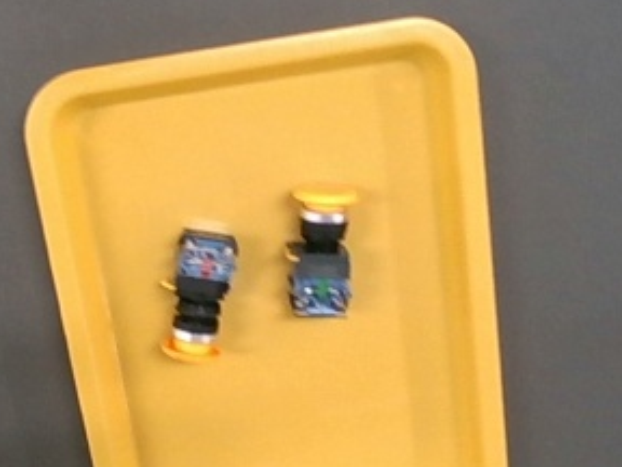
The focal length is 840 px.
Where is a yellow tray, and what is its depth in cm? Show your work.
Location: (331, 437)
Endpoints: (66, 334), (490, 266)
Apparent size = √((490 − 66)² + (334 − 266)²) = 429 px
True size ≈ 26.7 cm
Distance from the camera = focal length × true size ÷ apparent size = 840 × 26.7 ÷ 429 = 52.3 cm
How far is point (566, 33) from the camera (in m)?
0.51
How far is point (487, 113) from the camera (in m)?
0.52
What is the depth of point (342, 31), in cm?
48.6
